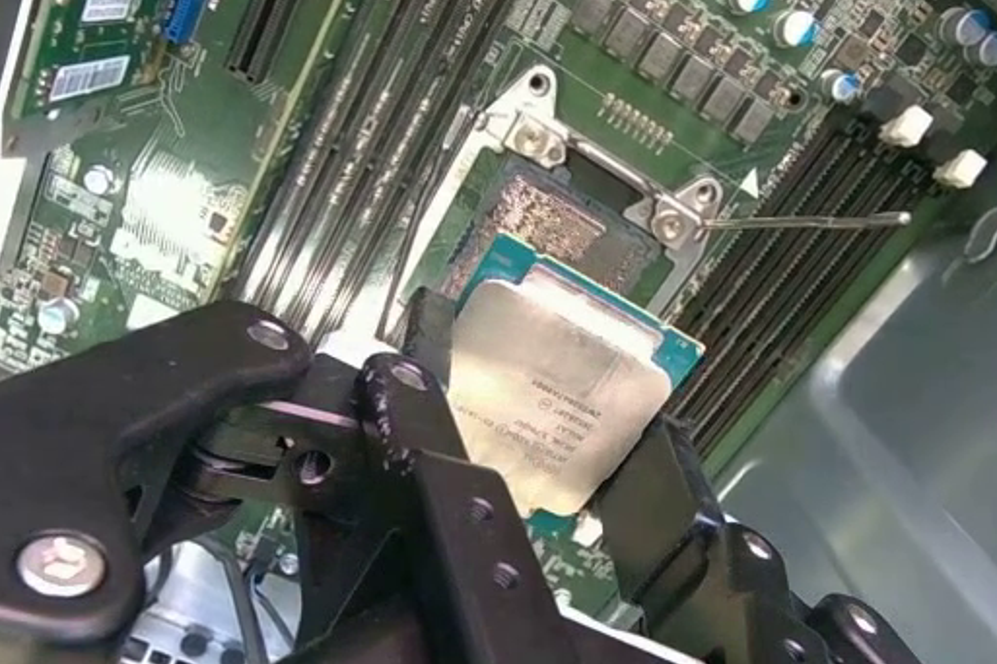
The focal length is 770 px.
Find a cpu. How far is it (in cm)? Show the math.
Location: (562, 398)
Edges: (453, 329), (637, 442)
Span in the image = √((637 - 453)² + (442 - 329)²) = 216 px
Actual span ≈ 4.2 cm
Distance = focal length · actual span / span in the image = 770 · 4.2 / 216 = 15.0 cm
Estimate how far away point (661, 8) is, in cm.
19.5
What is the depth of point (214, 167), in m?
0.214
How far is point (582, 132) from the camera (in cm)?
21.1
